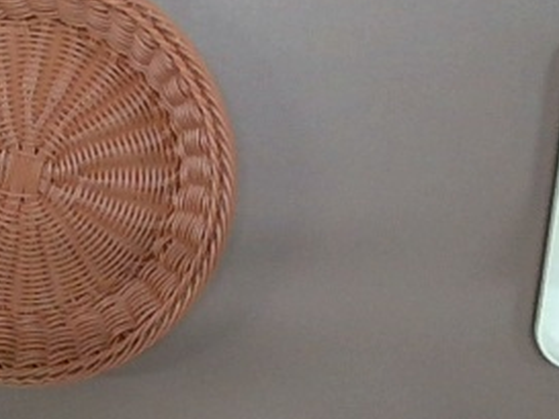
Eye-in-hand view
point (541, 103) range from camera: 24.7 inches
camera range to point (95, 266): 22.6 inches
point (306, 39) depth from viewpoint: 23.1 inches
measured depth of point (533, 166): 25.0 inches
depth reading for point (420, 289): 25.1 inches
point (162, 56) z-depth: 20.9 inches
